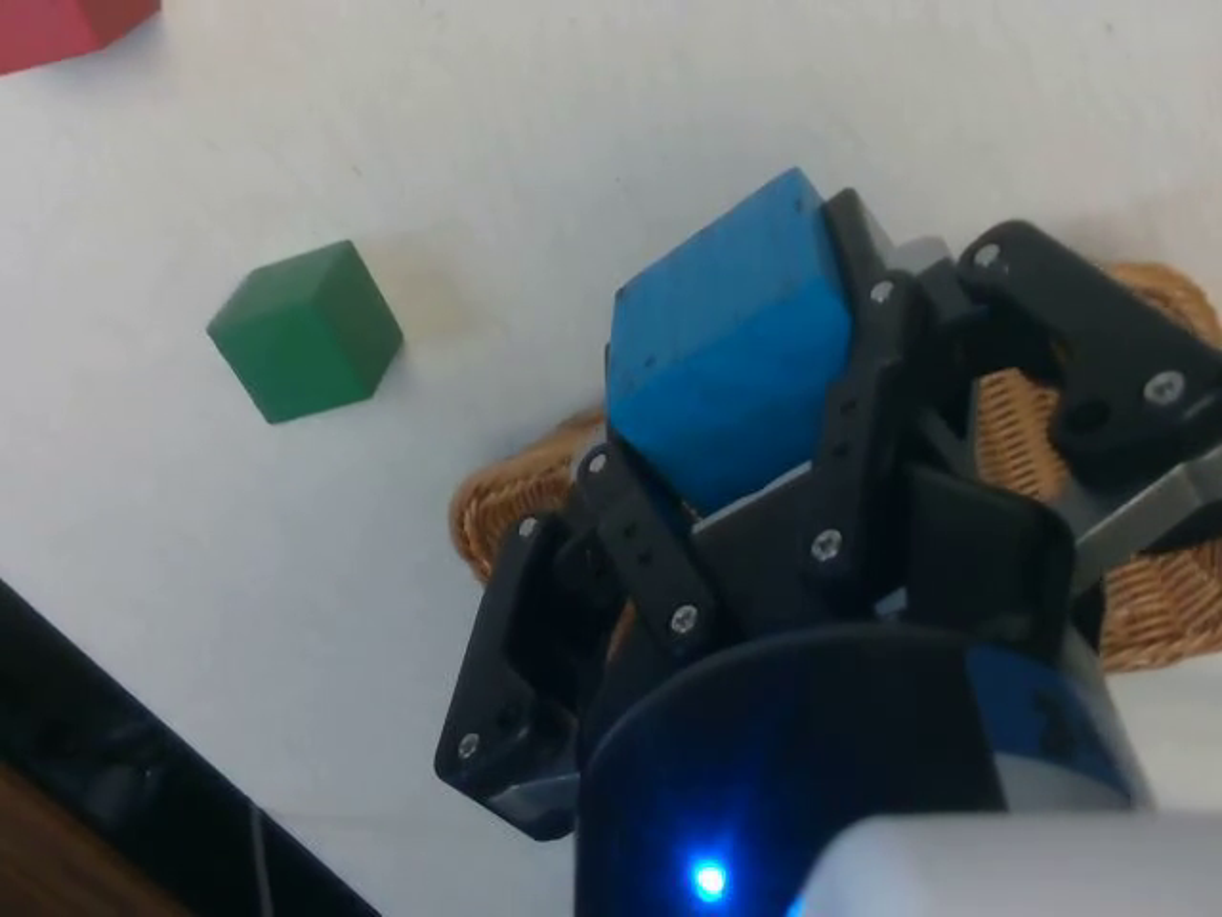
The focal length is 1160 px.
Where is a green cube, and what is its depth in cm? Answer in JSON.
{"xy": [308, 331], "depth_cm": 44.7}
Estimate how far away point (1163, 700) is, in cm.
57.2
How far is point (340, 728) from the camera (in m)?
0.68
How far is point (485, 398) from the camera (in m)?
0.52
